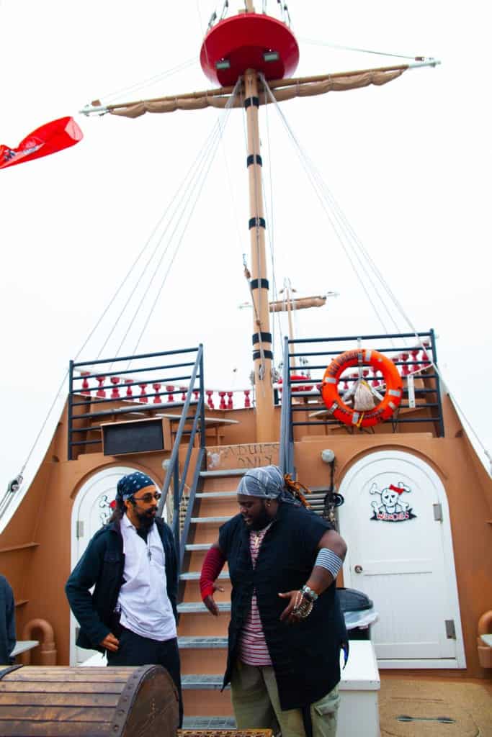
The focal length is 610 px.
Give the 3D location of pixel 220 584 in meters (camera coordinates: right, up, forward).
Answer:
(-0.22, -1.86, 5.25)

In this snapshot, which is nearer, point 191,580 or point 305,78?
point 191,580

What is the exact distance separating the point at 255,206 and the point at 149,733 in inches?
321

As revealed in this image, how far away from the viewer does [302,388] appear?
11102 millimetres

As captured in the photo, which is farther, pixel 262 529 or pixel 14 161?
pixel 14 161

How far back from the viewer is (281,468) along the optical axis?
554cm

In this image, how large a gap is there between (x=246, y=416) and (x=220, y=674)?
19.5ft

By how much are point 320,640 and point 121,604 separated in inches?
41.6

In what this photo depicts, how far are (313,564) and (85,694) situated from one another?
3.65ft

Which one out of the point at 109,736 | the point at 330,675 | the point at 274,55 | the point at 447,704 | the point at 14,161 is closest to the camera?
the point at 109,736

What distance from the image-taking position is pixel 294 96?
35.0 feet

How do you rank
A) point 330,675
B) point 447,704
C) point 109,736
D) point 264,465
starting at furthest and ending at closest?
1. point 264,465
2. point 447,704
3. point 330,675
4. point 109,736

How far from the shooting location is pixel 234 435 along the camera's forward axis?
10.2 meters

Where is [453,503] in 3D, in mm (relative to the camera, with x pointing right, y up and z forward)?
(2238, -1457, 6570)

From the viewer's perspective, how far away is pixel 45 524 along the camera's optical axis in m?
7.47

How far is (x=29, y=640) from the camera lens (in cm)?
704

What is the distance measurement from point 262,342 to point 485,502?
12.2 feet

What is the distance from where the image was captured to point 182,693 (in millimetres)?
4363

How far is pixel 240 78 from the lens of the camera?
10320mm

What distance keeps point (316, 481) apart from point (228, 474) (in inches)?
44.4

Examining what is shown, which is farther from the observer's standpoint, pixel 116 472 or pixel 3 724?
pixel 116 472

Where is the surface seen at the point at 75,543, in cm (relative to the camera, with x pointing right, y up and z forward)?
(-204, -209, 727)

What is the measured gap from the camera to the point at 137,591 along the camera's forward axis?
3.17 metres
